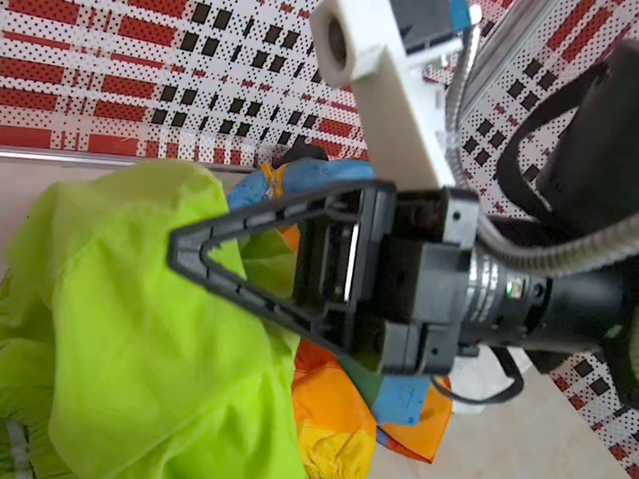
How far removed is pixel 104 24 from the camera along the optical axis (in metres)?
0.542

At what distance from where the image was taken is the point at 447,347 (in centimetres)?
19.5

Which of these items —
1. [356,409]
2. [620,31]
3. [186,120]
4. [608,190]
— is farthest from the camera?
[620,31]

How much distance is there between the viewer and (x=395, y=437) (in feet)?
1.721

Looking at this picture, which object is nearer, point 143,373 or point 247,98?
point 143,373

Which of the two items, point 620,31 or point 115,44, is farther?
point 620,31

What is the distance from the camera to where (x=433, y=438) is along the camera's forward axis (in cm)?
53.0

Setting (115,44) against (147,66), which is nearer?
(115,44)

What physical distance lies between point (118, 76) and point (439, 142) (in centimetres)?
48.8

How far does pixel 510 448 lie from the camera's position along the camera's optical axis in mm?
643

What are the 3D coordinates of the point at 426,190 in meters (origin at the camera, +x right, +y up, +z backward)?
(0.038, 0.016, -0.207)

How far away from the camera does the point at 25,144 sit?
22.69 inches

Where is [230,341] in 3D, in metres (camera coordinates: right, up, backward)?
(-0.039, -0.041, -0.212)

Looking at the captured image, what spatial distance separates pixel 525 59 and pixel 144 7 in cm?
60.8

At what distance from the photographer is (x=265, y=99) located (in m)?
0.752

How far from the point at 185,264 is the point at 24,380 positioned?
157mm

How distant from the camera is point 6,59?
0.503 meters

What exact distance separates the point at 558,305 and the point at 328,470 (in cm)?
28.2

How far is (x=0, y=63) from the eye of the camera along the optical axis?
500 mm

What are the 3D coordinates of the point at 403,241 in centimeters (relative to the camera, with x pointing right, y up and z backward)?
(2.9, -0.2, -19.8)

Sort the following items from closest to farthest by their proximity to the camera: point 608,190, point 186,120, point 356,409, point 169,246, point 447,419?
point 169,246
point 608,190
point 356,409
point 447,419
point 186,120

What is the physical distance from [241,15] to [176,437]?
541mm

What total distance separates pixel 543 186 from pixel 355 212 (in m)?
0.094
